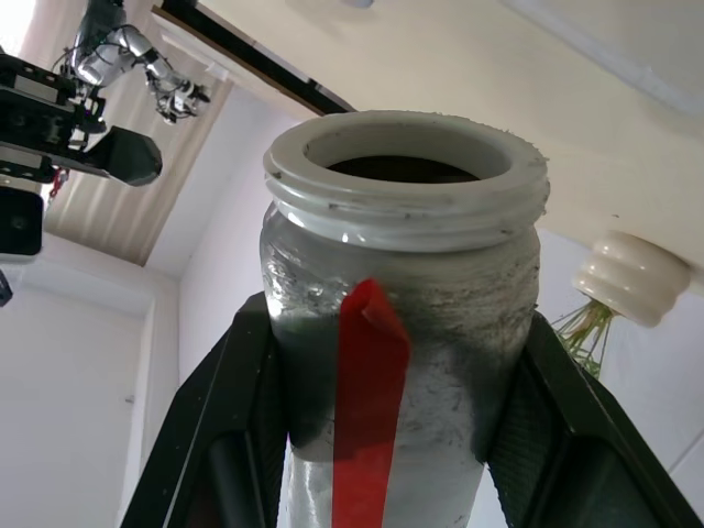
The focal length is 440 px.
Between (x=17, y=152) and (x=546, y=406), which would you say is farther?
(x=17, y=152)

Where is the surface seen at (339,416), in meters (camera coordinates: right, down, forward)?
(-0.002, 0.023, 0.067)

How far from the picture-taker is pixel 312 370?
0.067 m

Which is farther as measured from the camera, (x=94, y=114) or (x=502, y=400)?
(x=94, y=114)

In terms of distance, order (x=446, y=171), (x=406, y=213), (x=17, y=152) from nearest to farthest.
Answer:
1. (x=406, y=213)
2. (x=446, y=171)
3. (x=17, y=152)

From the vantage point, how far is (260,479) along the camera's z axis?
6.2 centimetres

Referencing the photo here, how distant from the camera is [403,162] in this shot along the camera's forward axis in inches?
2.98

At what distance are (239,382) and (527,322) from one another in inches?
1.76

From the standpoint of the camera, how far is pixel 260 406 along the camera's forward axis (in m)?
0.062

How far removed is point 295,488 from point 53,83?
0.244m

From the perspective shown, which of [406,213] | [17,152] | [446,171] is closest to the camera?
[406,213]

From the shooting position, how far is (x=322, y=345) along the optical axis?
64 millimetres

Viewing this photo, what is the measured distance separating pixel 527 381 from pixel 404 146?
1.71 inches

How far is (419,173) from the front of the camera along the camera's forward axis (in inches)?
2.98

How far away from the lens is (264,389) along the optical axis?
6.5 centimetres

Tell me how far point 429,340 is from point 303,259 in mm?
21

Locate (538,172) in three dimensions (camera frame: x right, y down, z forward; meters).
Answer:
(0.027, -0.013, 0.063)

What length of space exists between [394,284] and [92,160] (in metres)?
0.233

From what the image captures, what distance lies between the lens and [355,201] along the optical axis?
0.056 meters

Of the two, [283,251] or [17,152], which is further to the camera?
[17,152]

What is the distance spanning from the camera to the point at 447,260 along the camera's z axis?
0.189ft

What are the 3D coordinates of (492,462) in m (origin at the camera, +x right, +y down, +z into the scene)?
(0.027, 0.038, 0.081)
